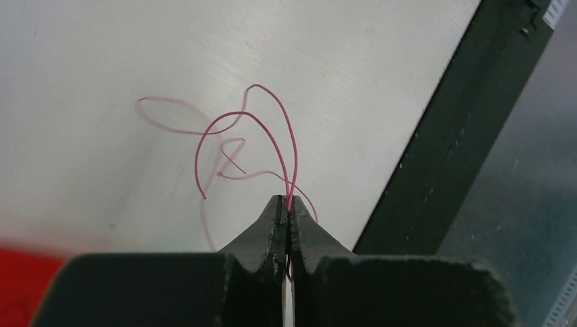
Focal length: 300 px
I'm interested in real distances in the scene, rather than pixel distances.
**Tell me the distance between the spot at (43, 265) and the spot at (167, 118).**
16.9 cm

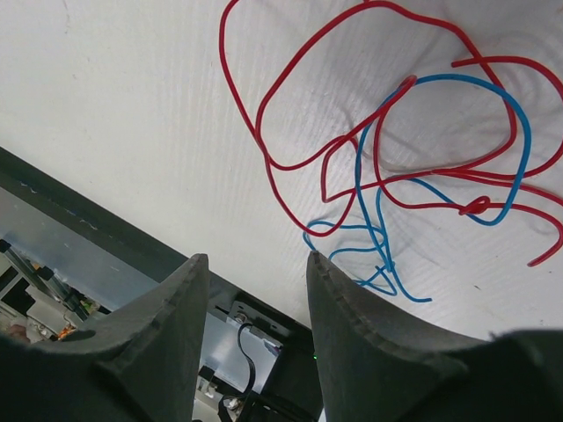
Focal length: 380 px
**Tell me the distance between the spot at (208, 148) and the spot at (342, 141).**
8.8 cm

